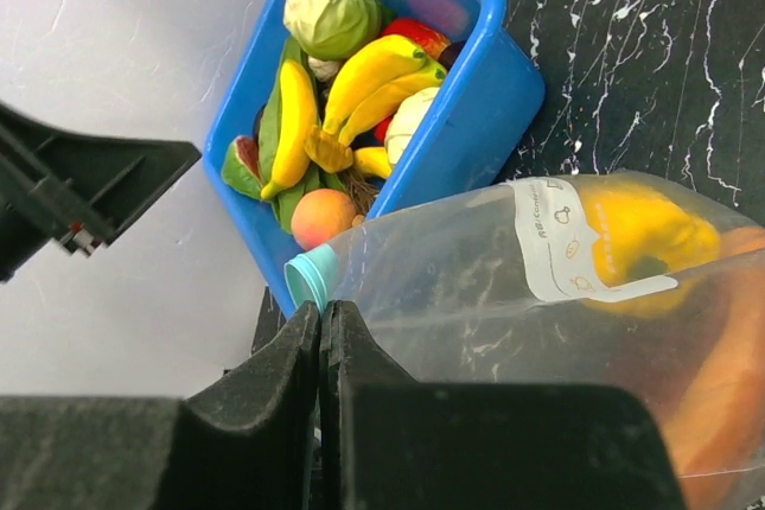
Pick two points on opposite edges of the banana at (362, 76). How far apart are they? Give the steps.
Physical size ≈ 4.0 cm
Endpoints: (349, 58), (374, 91)
Apparent size = sqrt((374 - 349)^2 + (91 - 58)^2) = 41 px
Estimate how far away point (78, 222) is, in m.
0.284
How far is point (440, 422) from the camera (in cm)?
3.3
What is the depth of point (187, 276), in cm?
71.3
